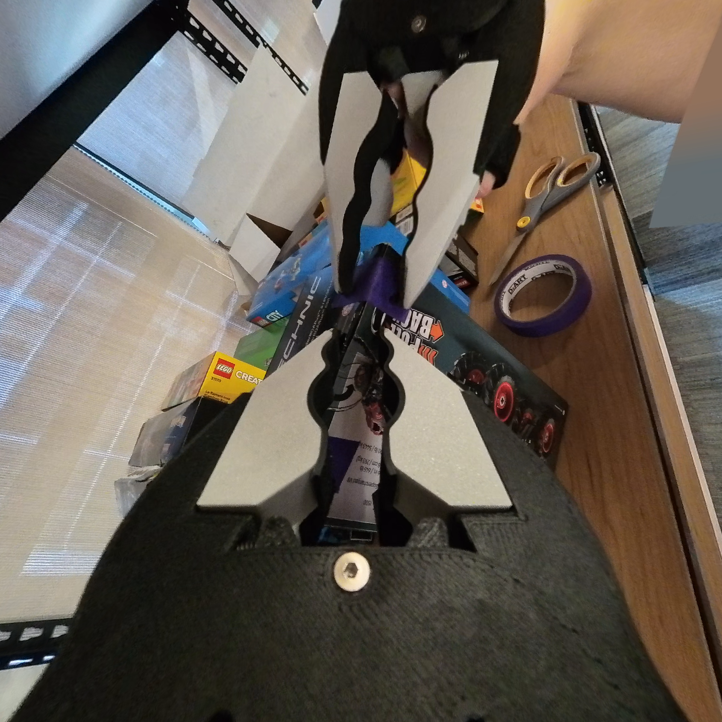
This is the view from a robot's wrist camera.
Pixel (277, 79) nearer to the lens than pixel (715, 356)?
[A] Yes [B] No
[A]
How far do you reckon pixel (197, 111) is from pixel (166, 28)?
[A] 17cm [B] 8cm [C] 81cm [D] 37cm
[A]
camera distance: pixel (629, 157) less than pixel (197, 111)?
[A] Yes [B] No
[B]
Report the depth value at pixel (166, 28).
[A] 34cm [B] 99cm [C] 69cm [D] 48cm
[C]
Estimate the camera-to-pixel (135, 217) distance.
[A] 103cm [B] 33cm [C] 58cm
[C]
